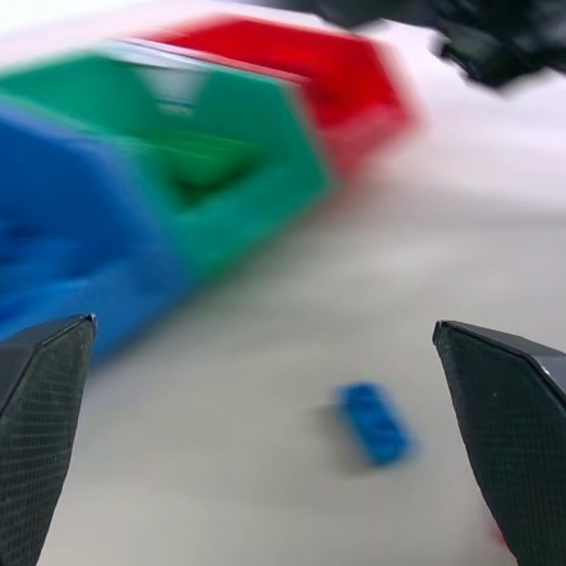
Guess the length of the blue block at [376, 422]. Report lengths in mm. 35 millimetres.
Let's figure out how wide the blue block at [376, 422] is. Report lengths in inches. 0.8 inches.
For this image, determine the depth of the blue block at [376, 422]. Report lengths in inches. 7.4 inches.
